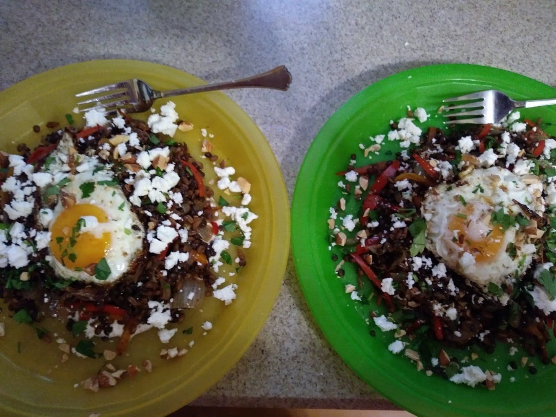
Q: Determine whether the red bell pepper slice at <372, 278> is located at a distance greater than 100 cm from the camera.
A. Yes
B. No
A: B.
Q: What's the depth to the fork handle at <254, 80>?
A. 38 cm
B. 68 cm
A: A.
Q: From this vantage point, how far off is the egg yolk at <76, 240>?
A. 74 cm
B. 317 cm
C. 35 cm
D. 153 cm
A: C.
Q: Looking at this photo, what's the depth of the fork at <147, 95>?
A. 39 cm
B. 113 cm
C. 67 cm
A: A.
Q: What is the depth value of the fried egg at <89, 219>?
A. 16 cm
B. 36 cm
A: B.
Q: Which sits in front relative to the camera, point <116, 49> or point <168, 350>?
A. point <168, 350>
B. point <116, 49>
A: A.
Q: I want to know how far point <441, 325> is from the red bell pepper slice at <372, 278>.
A. 7 cm
B. 13 cm
C. 9 cm
A: A.
